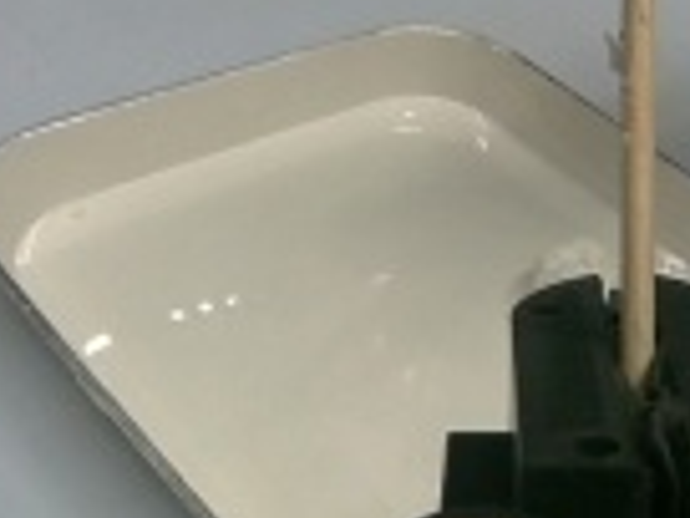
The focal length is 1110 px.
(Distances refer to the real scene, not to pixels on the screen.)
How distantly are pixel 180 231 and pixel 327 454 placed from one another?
72mm

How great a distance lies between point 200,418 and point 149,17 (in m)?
0.153

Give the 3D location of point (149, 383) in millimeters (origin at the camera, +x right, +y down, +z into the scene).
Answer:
(-38, 25, 225)

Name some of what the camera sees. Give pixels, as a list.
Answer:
- wooden skewer (636, 33)

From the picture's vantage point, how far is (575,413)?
82 mm

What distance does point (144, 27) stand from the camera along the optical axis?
12.96 inches

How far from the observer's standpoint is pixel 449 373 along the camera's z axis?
233 millimetres

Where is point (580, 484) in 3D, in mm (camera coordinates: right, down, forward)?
(16, 16, 74)

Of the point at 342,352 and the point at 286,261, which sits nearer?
the point at 342,352

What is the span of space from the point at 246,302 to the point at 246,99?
0.205 feet

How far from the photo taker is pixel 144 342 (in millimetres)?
233

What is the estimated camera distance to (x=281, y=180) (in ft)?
0.913

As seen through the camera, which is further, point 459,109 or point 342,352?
point 459,109

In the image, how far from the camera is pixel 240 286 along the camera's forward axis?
248 mm

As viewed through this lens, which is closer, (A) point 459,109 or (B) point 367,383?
(B) point 367,383

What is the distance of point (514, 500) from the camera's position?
83 mm

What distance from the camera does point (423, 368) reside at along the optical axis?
0.765ft

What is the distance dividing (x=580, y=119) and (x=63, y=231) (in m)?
0.130
